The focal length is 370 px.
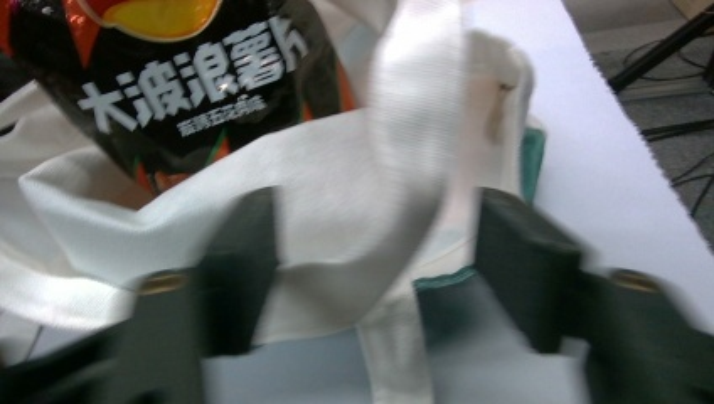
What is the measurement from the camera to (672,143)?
1057 millimetres

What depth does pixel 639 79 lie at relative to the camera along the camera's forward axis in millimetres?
1256

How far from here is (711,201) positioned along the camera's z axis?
0.933 metres

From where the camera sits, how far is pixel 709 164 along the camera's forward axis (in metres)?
0.993

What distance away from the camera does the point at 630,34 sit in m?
1.477

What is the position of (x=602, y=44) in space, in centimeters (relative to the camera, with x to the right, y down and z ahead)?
(100.2, -64.0, 148.0)

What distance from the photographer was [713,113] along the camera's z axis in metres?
1.087

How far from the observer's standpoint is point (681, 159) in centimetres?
101.9

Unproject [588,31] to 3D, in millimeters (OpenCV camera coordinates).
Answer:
(1011, -742, 1580)

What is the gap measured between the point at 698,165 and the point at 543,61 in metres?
1.062

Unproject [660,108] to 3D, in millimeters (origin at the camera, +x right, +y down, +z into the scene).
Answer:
(972, -297, 1158)

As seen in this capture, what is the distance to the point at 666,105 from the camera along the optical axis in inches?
45.63

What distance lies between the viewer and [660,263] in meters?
0.158

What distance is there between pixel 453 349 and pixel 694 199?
45.24 inches
